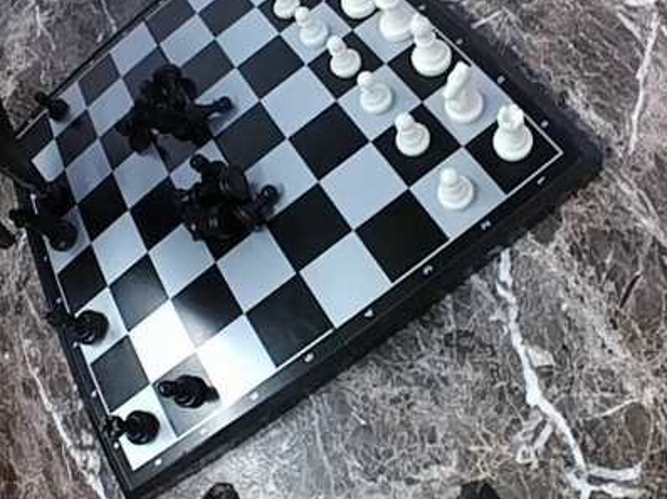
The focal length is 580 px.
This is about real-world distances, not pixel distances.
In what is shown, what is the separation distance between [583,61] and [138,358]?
27.4 cm

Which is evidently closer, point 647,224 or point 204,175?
point 647,224

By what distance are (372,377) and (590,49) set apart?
19.7cm

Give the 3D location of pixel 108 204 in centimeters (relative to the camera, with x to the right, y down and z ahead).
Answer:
(-13.1, -2.5, 31.9)

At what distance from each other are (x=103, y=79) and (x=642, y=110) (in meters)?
0.328

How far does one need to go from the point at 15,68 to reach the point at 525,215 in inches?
16.87

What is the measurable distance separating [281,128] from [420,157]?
7.6 centimetres

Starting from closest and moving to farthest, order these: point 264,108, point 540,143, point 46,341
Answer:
point 540,143, point 264,108, point 46,341

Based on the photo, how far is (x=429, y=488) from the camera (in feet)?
0.770

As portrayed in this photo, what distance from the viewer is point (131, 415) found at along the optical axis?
0.265 metres

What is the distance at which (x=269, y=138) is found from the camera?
292mm

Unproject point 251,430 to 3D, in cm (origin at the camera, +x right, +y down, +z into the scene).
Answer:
(-3.9, 8.5, 26.0)

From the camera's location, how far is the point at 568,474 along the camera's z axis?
8.52 inches

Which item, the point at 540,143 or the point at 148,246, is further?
the point at 148,246

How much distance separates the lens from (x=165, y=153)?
0.314 m

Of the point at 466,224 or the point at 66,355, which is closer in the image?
the point at 466,224

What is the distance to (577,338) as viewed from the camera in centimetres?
23.1

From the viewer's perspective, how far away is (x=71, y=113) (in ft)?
1.169

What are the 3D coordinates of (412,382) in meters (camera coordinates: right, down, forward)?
(0.035, 0.059, 0.251)

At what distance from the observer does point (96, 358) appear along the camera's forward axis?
0.957 feet

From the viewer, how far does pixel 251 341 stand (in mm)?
264

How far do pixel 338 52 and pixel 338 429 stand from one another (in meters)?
0.179

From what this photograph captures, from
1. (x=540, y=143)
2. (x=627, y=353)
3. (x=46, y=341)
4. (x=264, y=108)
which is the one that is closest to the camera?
(x=627, y=353)
